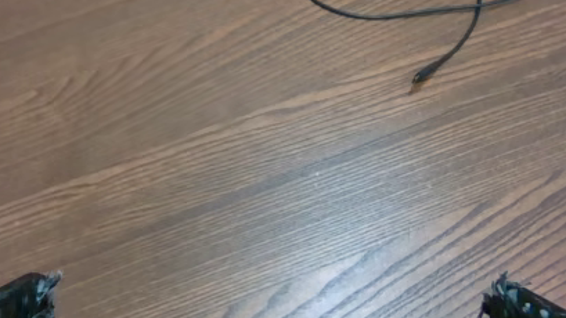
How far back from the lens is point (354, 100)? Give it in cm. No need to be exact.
about 44 centimetres
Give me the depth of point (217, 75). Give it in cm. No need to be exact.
about 46 centimetres
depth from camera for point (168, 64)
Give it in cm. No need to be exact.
about 47 centimetres
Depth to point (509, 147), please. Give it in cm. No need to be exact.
about 41 centimetres
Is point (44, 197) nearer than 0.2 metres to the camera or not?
no
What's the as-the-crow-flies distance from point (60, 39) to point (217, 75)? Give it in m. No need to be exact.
about 0.19 metres
